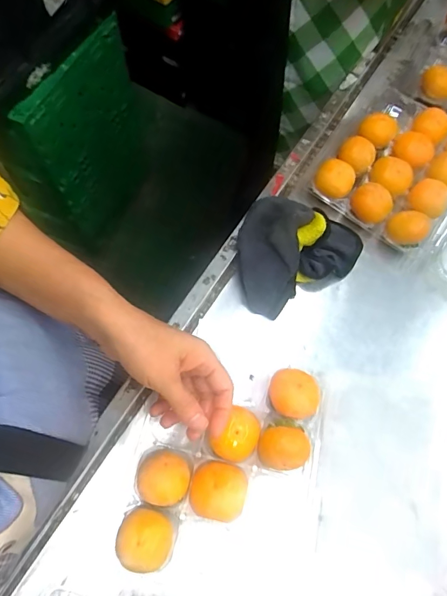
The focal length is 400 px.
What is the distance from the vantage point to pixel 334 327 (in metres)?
0.473

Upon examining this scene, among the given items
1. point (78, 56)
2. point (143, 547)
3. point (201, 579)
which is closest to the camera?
point (143, 547)

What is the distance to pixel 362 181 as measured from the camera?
522 mm

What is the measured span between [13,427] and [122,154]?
1181mm

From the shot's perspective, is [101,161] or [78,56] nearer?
[78,56]

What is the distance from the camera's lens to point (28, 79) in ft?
2.912

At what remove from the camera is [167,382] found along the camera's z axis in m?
0.306

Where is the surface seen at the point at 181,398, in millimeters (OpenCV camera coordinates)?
(-32, 78, 311)

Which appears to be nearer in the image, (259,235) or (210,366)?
(210,366)

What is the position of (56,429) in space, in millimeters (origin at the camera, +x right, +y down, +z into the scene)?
(-134, 106, 322)

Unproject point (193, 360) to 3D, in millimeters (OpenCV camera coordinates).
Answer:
(-24, 51, 323)

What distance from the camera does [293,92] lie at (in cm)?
62.8

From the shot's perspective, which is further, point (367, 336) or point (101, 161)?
point (101, 161)

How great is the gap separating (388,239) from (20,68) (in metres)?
0.847

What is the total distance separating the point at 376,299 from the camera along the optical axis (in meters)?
0.490

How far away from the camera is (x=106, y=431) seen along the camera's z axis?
393 mm

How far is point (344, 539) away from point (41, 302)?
349 mm

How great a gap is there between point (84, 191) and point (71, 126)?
0.716ft

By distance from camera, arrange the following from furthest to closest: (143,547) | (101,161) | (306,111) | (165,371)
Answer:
(101,161)
(306,111)
(143,547)
(165,371)

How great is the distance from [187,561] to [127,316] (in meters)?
0.263

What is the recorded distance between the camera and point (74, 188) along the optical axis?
3.784ft

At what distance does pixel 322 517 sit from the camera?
0.393 meters

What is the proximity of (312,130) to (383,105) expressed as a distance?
12.8 centimetres
